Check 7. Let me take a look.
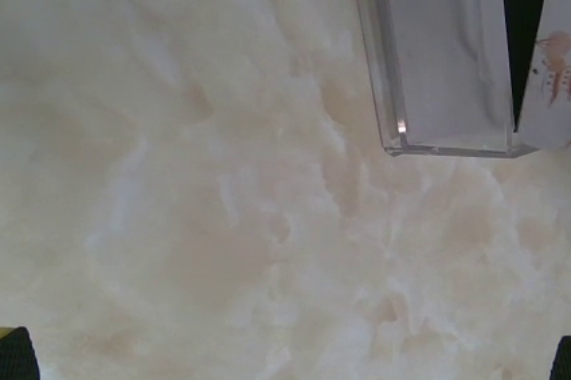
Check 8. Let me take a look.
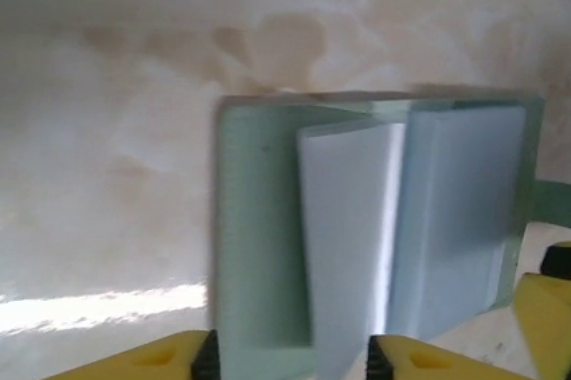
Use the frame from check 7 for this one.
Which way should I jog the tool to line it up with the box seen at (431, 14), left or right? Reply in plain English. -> I'd say right.
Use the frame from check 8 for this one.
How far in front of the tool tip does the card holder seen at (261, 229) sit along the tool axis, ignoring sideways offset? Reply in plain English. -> Something like 7.8 cm.
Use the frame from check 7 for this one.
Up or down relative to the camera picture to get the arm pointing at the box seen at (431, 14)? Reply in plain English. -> The answer is up.
